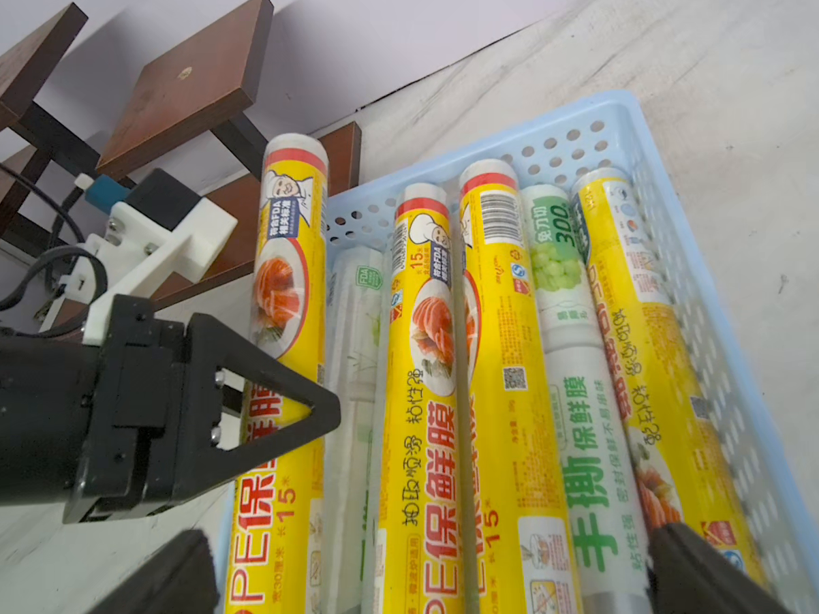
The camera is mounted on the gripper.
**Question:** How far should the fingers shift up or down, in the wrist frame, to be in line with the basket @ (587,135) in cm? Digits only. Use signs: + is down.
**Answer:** -3.9

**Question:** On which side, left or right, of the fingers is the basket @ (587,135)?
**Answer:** right

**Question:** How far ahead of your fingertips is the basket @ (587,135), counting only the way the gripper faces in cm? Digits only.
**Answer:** 24.4

